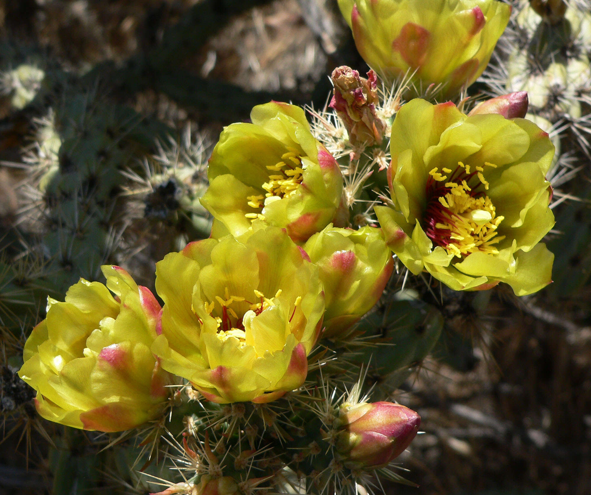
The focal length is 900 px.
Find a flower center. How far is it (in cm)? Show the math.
Position in the image: (461, 211)
Opposite edges: (447, 169), (473, 251)
Size in the image = √((473 − 447)² + (251 − 169)²) = 86 px
True size ≈ 2.4 cm
Depth = focal length × true size ÷ size in the image = 900 × 2.4 ÷ 86 = 25.1 cm
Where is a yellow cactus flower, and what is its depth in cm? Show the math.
Position in the image: (469, 198)
Opposite edges: (416, 99), (524, 294)
Size in the image = √((524 − 416)² + (294 − 99)²) = 223 px
True size ≈ 6.0 cm
Depth = focal length × true size ÷ size in the image = 900 × 6.0 ÷ 223 = 24.2 cm
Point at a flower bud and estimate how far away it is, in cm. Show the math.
Position in the image: (350, 273)
Opposite edges: (342, 336), (352, 229)
Size in the image = √((352 − 342)² + (336 − 229)²) = 107 px
True size ≈ 2.8 cm
Depth = focal length × true size ÷ size in the image = 900 × 2.8 ÷ 107 = 23.6 cm
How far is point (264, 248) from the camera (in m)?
0.229
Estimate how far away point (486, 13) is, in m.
0.262
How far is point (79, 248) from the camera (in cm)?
32.4
